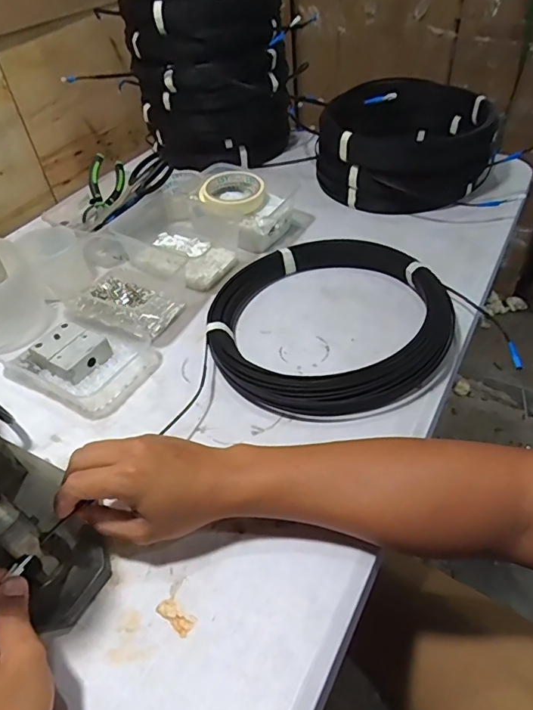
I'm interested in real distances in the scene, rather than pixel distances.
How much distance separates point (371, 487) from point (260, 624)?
0.13 m

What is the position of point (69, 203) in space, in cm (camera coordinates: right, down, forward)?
(-30.8, -23.7, 75.5)

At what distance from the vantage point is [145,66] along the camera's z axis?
2.703 feet

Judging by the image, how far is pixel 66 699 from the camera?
339mm

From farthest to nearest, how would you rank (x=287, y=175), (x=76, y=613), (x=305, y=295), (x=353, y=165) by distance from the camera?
1. (x=287, y=175)
2. (x=353, y=165)
3. (x=305, y=295)
4. (x=76, y=613)

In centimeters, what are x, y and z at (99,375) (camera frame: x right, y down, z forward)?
(-19.8, 2.4, 57.0)

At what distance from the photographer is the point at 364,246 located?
0.66 metres

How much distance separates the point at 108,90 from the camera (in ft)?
3.35

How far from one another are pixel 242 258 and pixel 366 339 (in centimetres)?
25.1

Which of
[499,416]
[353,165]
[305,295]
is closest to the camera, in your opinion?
[305,295]

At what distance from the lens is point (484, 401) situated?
1388 millimetres

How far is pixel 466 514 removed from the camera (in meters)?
0.36

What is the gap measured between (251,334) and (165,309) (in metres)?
0.12

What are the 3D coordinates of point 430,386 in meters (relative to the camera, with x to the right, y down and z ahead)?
(0.175, 0.034, 0.510)

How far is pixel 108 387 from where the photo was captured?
549 mm

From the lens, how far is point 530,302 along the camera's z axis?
1631 millimetres

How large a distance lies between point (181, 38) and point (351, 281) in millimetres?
487

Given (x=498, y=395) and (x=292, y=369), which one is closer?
(x=292, y=369)

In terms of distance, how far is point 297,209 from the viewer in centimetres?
80.2

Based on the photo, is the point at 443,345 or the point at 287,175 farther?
the point at 287,175

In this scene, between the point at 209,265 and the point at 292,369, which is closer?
the point at 292,369

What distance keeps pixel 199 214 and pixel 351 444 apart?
0.49 m

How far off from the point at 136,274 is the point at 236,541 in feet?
1.46
